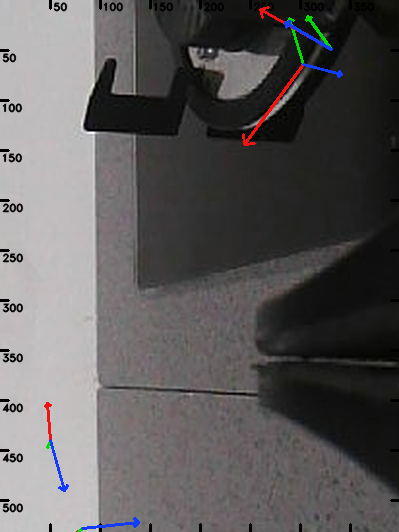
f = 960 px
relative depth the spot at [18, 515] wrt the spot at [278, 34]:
0.259 m
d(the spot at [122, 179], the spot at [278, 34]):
0.215 m
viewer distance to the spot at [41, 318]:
0.677 m
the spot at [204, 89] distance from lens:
0.463 m
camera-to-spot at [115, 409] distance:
0.591 m
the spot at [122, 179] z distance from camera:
0.592 m
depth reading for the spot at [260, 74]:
0.409 m
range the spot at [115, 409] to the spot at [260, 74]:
0.258 m
